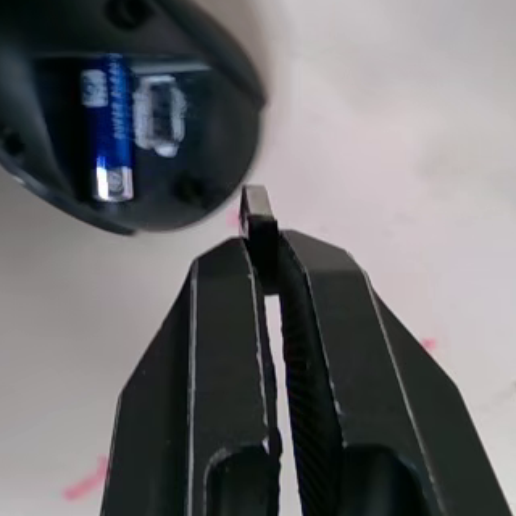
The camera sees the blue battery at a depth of 5.3 inches.
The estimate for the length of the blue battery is 1.3 inches.
